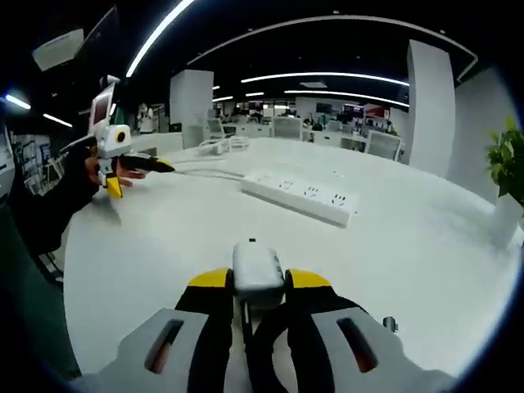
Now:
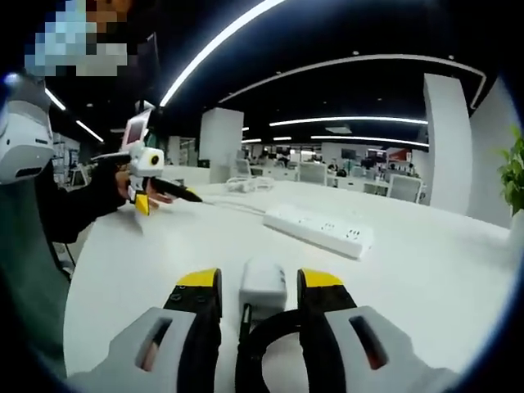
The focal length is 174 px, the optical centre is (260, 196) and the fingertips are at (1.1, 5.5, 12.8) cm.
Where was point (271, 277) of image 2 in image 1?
[266, 269]
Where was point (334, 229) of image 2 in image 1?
[318, 194]
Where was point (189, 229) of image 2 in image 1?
[166, 206]
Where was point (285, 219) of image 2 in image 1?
[264, 184]
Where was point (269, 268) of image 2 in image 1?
[263, 258]
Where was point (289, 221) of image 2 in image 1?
[269, 186]
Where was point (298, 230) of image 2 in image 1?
[279, 196]
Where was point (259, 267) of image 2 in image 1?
[251, 258]
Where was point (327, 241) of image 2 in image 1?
[312, 207]
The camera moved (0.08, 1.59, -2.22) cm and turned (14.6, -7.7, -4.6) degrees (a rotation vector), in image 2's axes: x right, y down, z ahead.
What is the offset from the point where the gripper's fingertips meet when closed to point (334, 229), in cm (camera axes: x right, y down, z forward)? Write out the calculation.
Same point in image 1: (318, 194)
Lens distortion: too large to triangulate
Estimated depth: about 26.2 cm
Right of the camera: about 12.0 cm
Down from the camera: about 5.4 cm
From the fingertips = (right, down, depth) - fingertips = (12.0, 5.4, 26.2) - (1.1, 5.5, 12.8) = (10.9, -0.1, 13.4) cm
If I closed now, would that point be between the fingertips? no
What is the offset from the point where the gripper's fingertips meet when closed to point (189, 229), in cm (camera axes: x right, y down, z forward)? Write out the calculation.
Same point in image 1: (166, 206)
Lens distortion: too large to triangulate
Estimated depth: about 28.3 cm
Right of the camera: about -12.5 cm
Down from the camera: about 5.8 cm
From the fingertips = (right, down, depth) - fingertips = (-12.5, 5.8, 28.3) - (1.1, 5.5, 12.8) = (-13.6, 0.3, 15.5) cm
If I closed now, would that point be between the fingertips? no
